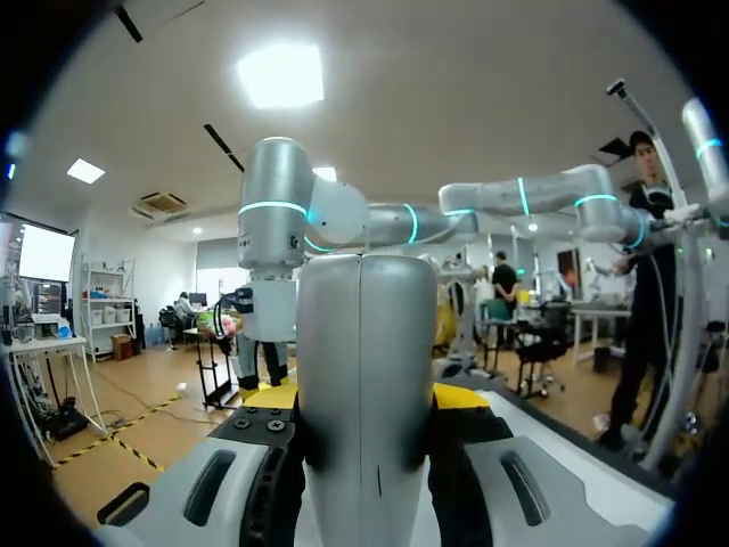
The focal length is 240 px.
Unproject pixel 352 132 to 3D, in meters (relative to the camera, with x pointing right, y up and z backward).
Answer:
(-0.182, 1.536, -2.139)

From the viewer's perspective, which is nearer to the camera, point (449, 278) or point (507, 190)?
point (507, 190)

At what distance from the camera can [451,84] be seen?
1.410m

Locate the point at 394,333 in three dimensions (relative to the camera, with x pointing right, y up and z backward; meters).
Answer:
(0.007, -0.015, -0.072)

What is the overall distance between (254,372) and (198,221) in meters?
4.803

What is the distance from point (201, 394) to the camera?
6.181ft

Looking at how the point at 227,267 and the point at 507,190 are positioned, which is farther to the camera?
the point at 227,267

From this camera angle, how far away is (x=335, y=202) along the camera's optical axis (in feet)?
1.155

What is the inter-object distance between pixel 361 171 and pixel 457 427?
3281mm

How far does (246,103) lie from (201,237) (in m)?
4.116

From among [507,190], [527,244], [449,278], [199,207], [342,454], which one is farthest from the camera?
[527,244]

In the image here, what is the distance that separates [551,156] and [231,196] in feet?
15.243

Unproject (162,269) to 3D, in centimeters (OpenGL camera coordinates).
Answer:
(-441.4, 26.9, -370.9)

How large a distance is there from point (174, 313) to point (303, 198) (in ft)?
16.763

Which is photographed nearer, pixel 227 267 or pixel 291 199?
pixel 291 199

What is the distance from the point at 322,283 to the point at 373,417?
1.82 inches

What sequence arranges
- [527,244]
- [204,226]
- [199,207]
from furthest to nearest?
[527,244] → [204,226] → [199,207]

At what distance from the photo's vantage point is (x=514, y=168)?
8.561 feet

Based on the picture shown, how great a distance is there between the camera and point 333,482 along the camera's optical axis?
6.8 cm

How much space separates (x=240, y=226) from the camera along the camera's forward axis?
0.280 meters

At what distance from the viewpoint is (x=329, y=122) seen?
1.938 meters

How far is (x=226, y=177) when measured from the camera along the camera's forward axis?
8.492ft

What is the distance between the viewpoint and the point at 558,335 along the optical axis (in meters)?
1.845
